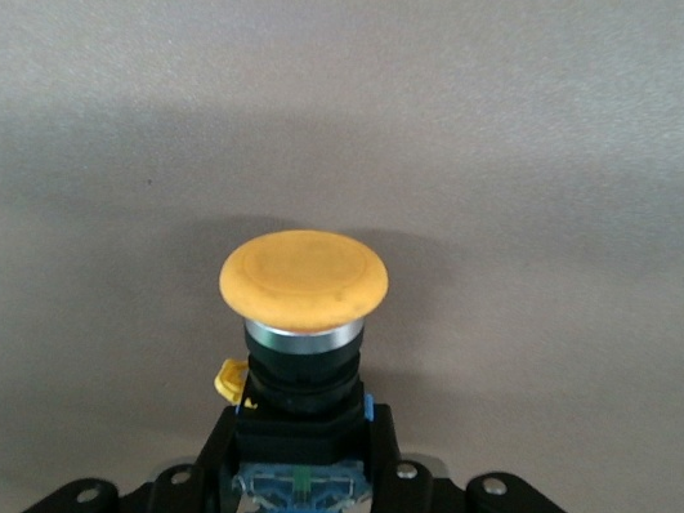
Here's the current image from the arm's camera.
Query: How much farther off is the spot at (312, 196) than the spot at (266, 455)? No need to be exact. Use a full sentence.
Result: The range offset of the spot at (312, 196) beyond the spot at (266, 455) is 3 cm.
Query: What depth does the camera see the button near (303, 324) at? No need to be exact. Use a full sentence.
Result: Measured from the camera, the button near (303, 324) is 11 cm away.
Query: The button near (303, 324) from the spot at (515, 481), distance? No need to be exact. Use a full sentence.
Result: As the crow flies, the button near (303, 324) to the spot at (515, 481) is 6 cm.
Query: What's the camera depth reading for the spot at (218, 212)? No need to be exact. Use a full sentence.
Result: The estimated depth of the spot at (218, 212) from the camera is 16 cm.
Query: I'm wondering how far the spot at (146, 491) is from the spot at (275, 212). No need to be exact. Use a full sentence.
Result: From the spot at (275, 212) to the spot at (146, 491) it is 9 cm.
